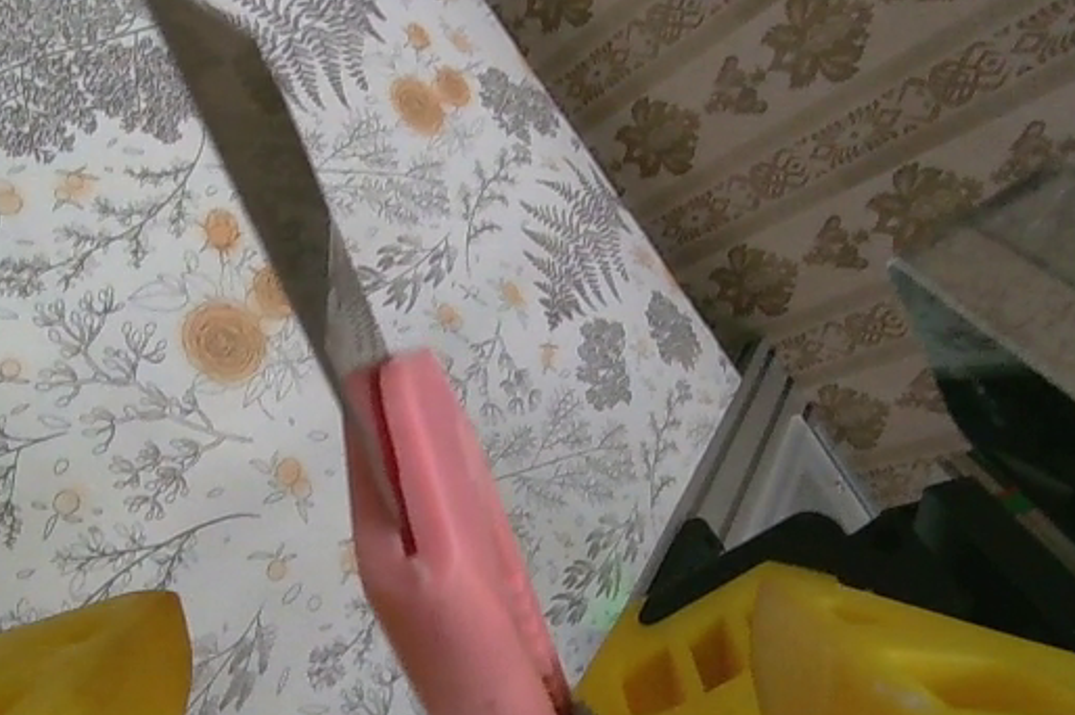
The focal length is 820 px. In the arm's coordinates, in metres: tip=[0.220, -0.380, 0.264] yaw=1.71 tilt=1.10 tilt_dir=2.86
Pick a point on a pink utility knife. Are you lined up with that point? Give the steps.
Pink utility knife: at (452, 615)
Where the gripper would land if lowered straight down: (464, 623)
Offset right in the image ≈ -0.009 m
Offset up in the image ≈ -0.002 m
Image right, in the arm's axes = (cos(yaw), sin(yaw)) = (cos(1.71), sin(1.71)) = (-0.139, 0.990)
Image up, in the arm's axes = (-sin(yaw), cos(yaw)) = (-0.990, -0.139)
Move = offset right × image right + offset up × image up = -0.009 × (-0.139, 0.990) + (-0.002) × (-0.990, -0.139) = (0.003, -0.009) m
Target = tip + move = (0.220, -0.380) + (0.003, -0.009) = (0.223, -0.389) m
Distance to move = √(0.003² + (-0.009)²) = 0.009 m
Lined up (within 0.02 m)? 0.009 < 0.02, so yes
